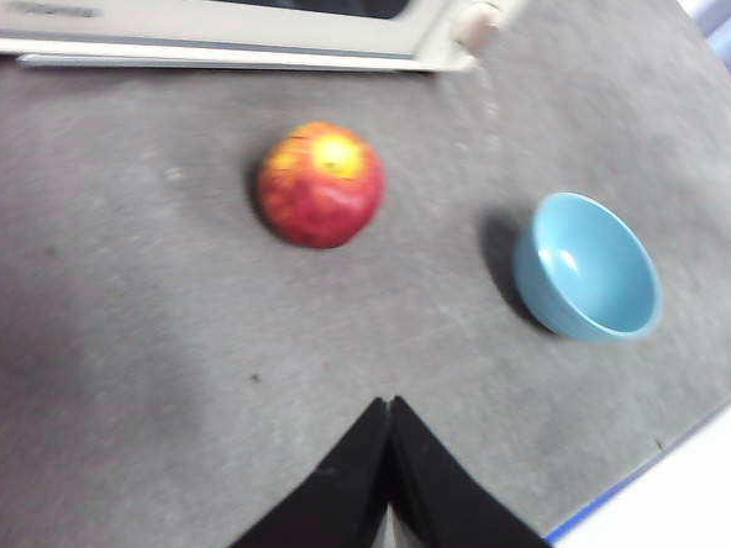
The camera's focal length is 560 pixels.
(1) to point at the apple how must the gripper move in left right and up down
[cm]
Solution: Left 4.0 centimeters / up 1.2 centimeters
